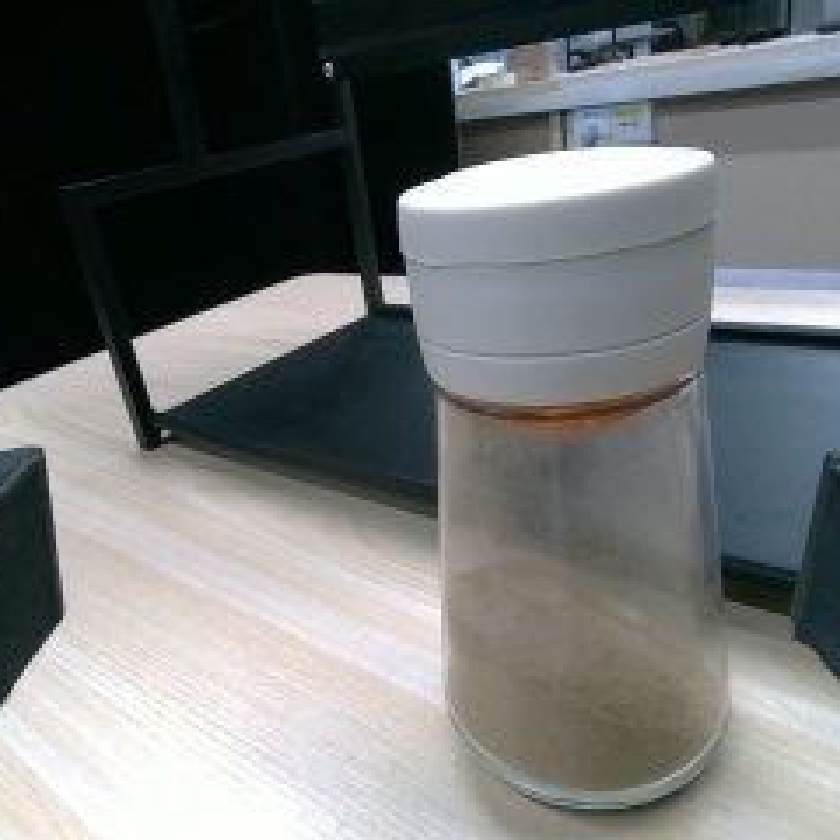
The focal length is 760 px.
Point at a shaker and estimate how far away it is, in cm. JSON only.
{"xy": [572, 474], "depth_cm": 14.3}
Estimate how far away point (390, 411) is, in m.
0.364
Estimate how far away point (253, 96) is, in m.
1.601
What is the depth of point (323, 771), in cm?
18.7
